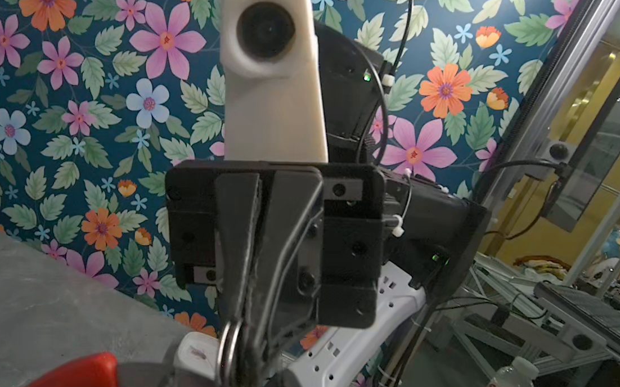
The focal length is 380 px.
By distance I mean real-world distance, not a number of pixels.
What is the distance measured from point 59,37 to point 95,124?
17.0 centimetres

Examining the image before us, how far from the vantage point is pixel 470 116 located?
2.460 ft

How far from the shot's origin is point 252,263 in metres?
0.129

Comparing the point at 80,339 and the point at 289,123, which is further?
the point at 80,339

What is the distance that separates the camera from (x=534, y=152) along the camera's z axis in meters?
0.748

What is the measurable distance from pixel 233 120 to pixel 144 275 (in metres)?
0.695

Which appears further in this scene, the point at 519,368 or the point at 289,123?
the point at 519,368

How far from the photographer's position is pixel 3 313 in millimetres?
496

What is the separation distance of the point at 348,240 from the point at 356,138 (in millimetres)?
106

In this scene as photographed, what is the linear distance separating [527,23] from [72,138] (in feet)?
2.820

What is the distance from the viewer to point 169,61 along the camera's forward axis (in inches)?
26.55

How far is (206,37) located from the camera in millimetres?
672

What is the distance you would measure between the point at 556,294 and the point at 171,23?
742 millimetres

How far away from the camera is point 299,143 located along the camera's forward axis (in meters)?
0.180

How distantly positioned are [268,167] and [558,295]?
612mm

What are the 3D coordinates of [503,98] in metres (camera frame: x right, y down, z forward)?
(0.330, -0.159, 0.750)

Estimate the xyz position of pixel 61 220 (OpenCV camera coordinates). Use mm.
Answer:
(-529, 54, 715)

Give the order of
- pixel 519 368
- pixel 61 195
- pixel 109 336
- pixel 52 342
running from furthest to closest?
pixel 519 368 > pixel 61 195 > pixel 109 336 > pixel 52 342

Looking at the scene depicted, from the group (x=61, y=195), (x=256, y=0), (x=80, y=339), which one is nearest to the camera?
(x=256, y=0)

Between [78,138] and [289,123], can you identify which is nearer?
[289,123]

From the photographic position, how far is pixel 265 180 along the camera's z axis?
16.6 centimetres

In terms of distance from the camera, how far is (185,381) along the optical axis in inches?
3.58

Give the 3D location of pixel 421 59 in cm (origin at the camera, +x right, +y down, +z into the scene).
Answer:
(18.8, -22.4, 72.0)
